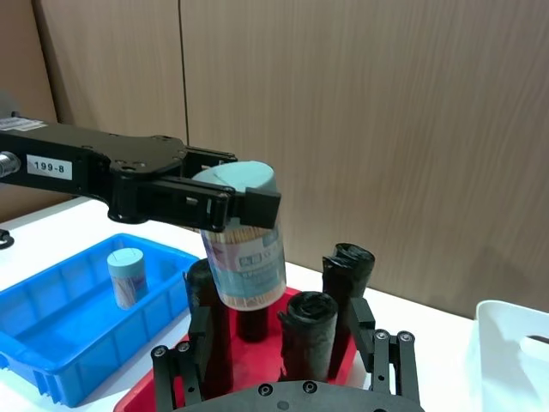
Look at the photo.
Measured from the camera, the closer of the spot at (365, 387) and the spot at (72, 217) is the spot at (365, 387).
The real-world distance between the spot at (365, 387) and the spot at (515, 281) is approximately 0.264 meters.
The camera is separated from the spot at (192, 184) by 0.155 meters.
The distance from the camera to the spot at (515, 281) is 0.470 meters.
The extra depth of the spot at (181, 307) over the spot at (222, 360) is 0.141 meters.
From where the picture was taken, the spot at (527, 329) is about 0.370 meters away.
